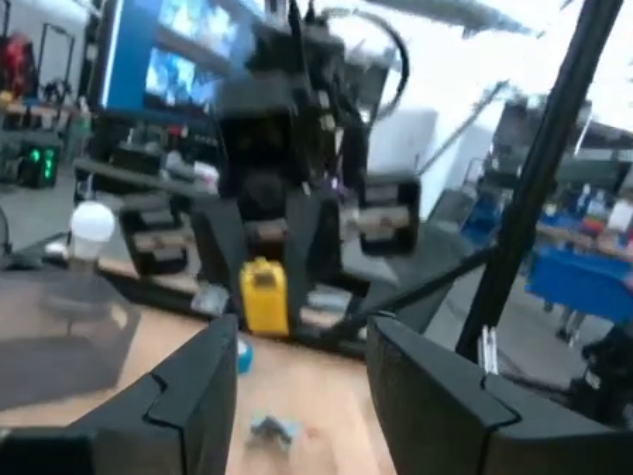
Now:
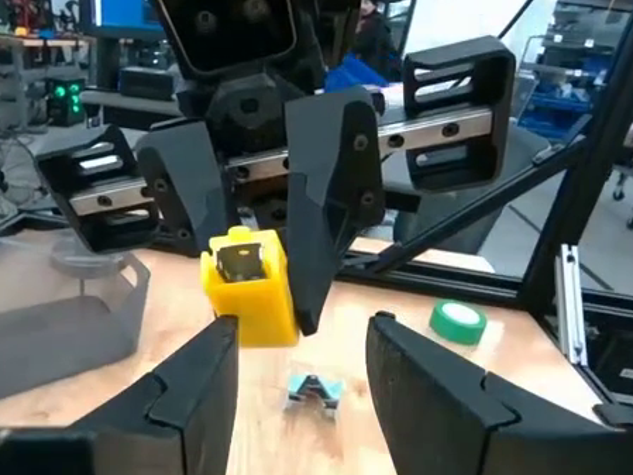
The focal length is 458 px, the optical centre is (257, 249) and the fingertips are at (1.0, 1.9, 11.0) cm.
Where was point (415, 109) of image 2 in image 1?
[364, 205]
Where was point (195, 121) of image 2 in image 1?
[228, 198]
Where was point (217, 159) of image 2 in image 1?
[242, 224]
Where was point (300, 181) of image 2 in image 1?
[292, 242]
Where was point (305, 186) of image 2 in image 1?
[295, 246]
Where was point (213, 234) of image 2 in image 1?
[244, 262]
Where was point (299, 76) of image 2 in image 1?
[296, 178]
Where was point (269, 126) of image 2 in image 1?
[275, 207]
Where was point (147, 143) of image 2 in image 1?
[199, 207]
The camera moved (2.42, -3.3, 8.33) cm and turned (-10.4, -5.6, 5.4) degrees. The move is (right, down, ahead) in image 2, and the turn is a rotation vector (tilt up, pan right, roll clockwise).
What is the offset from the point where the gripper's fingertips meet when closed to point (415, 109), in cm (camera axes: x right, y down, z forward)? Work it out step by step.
Same point in image 1: (364, 205)
Lens distortion: small
With the camera's turn undone = (364, 205) rotated by (10.4, 5.6, -5.4) degrees = (408, 103)
Disparity in x = 408 - 415 = -7 px, too small to triangulate
Estimated depth ≈ 17.6 cm
Right of the camera = (x - centre x) * depth / focal length = (415 - 257) * 17.6 / 458 = 6.1 cm
Down from the camera = (y - centre y) * depth / focal length = (109 - 249) * 17.6 / 458 = -5.4 cm
Offset = (right, down, depth) - fingertips = (6.1, -5.4, 17.6) - (1.0, 1.9, 11.0) = (5.1, -7.3, 6.6) cm
Between the fingers? no
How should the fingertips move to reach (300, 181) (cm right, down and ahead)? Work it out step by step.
Same point in image 1: (292, 242)
Lens distortion: small
With the camera's turn undone = (292, 242) rotated by (10.4, 5.6, -5.4) degrees = (334, 152)
Disparity in x = 334 - 300 = 34 px
Pixels from centre = 334 - 257 = 77 px
Depth = (focal length * move right - pixels from centre * move ahead) / disparity = (458 * 2.42 - 77 * 8.33) / 34 = (1108.36 - 641.41) / 34 = 466.95 / 34 = 13.7 cm
Right of the camera = (x - centre x) * depth / focal length = (300 - 257) * 13.7 / 458 = 1.3 cm
Down from the camera = (y - centre y) * depth / focal length = (181 - 249) * 13.7 / 458 = -2.0 cm
Offset = (right, down, depth) - fingertips = (1.3, -2.0, 13.7) - (1.0, 1.9, 11.0) = (0.3, -3.9, 2.7) cm
Between the fingers? no
